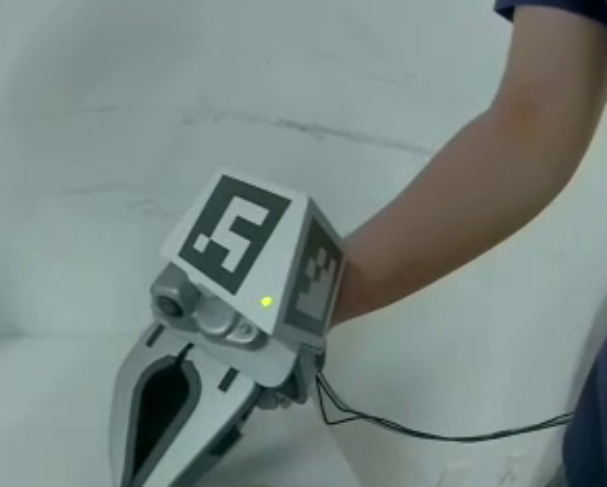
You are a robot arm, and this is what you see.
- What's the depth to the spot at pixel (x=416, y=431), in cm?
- about 55.1 cm
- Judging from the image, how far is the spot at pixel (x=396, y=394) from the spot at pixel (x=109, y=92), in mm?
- about 655 mm
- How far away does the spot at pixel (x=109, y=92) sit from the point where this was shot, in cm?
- about 38.4 cm
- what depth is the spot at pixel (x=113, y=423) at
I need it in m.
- about 0.147 m
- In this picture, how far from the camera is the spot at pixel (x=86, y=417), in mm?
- about 215 mm
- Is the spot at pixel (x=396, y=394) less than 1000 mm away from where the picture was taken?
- yes
